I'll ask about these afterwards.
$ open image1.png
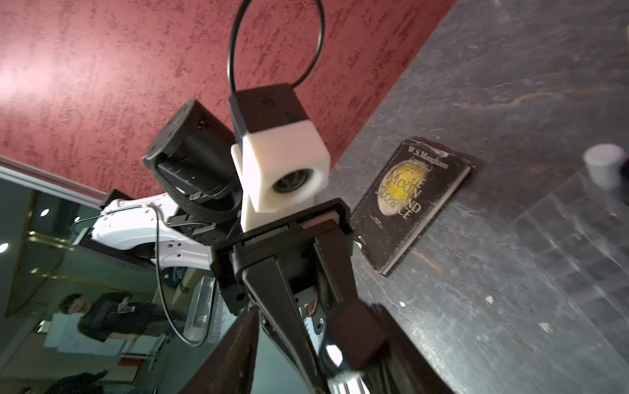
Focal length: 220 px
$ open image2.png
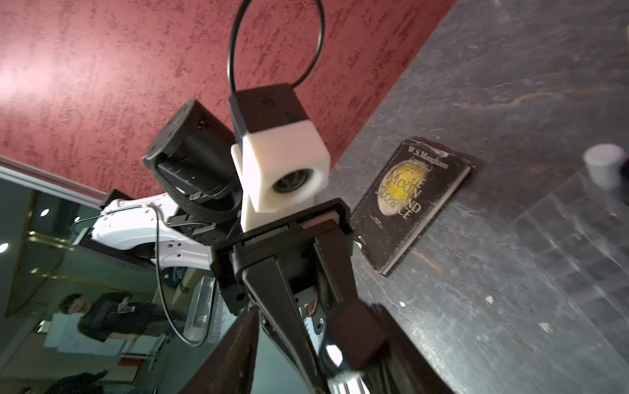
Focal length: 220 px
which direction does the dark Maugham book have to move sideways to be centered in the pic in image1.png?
left
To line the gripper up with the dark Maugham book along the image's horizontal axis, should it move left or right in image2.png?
right
